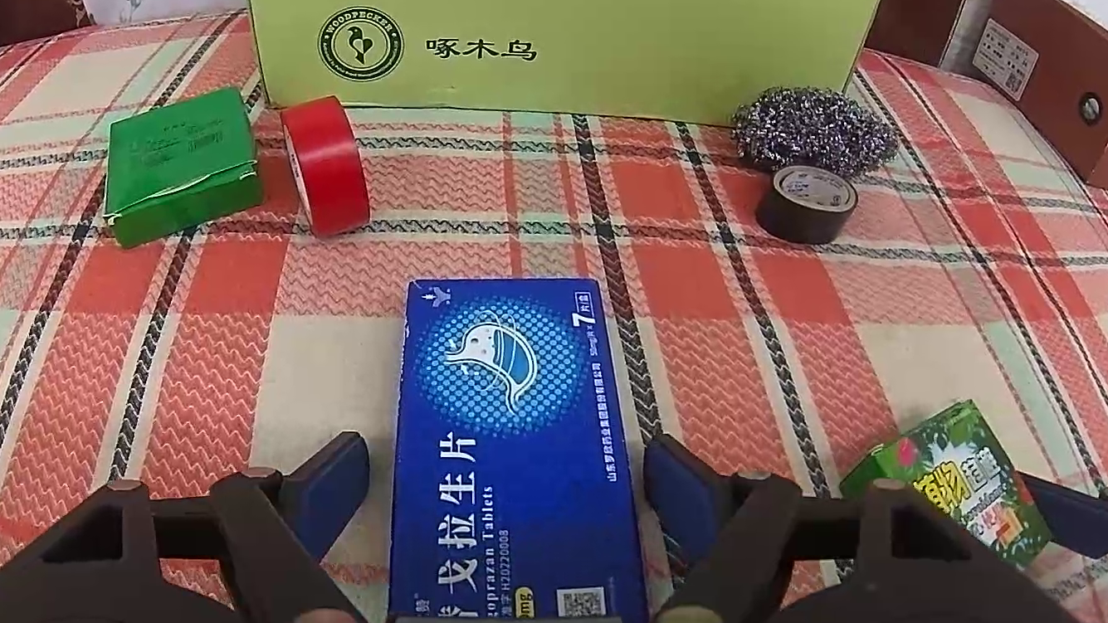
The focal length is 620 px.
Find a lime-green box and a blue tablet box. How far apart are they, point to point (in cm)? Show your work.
Lime-green box: at (664, 20), depth ≈ 23.5 cm
Blue tablet box: at (512, 461), depth ≈ 13.4 cm
Offset in the image plane ≈ 16.6 cm
Depth offset = 23.5 − 13.4 = 10.1 cm
Distance = √(offset in the image plane² + depth offset²) = √(16.6² + 10.1²) = 19.4 cm
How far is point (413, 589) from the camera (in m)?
0.115
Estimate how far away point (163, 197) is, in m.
0.194
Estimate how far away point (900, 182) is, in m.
0.277
